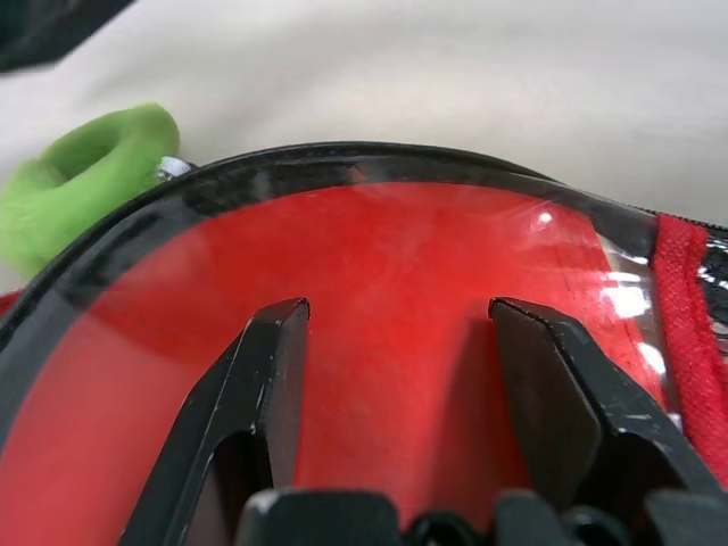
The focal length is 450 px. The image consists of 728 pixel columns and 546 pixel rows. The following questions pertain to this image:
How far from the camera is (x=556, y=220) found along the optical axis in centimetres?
12.4

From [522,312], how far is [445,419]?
2.7 centimetres

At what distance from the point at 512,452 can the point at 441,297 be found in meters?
0.039

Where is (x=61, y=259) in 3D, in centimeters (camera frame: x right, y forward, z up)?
(-8.3, 12.1, 0.4)

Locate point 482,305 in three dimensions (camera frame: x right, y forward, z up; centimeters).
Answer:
(2.9, 11.1, -0.8)

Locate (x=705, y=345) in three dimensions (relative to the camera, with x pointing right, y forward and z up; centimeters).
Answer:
(7.2, 9.4, -1.5)

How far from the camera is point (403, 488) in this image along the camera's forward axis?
0.086 metres

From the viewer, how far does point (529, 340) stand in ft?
0.279

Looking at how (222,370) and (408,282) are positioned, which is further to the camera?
(408,282)

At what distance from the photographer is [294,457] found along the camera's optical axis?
8.3cm

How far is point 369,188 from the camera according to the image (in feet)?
0.455

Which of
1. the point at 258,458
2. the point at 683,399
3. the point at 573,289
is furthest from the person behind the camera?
the point at 573,289

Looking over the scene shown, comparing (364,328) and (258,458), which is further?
(364,328)

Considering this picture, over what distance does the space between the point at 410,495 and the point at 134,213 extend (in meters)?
0.109

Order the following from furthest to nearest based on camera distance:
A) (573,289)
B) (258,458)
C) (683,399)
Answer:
(573,289)
(683,399)
(258,458)

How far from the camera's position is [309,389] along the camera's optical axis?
0.325ft

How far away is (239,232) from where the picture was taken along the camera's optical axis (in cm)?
13.5

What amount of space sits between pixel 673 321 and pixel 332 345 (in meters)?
0.078

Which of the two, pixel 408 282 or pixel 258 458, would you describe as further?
pixel 408 282

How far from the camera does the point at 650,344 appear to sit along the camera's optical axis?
0.098 m

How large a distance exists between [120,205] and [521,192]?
0.126m

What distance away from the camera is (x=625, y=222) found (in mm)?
117
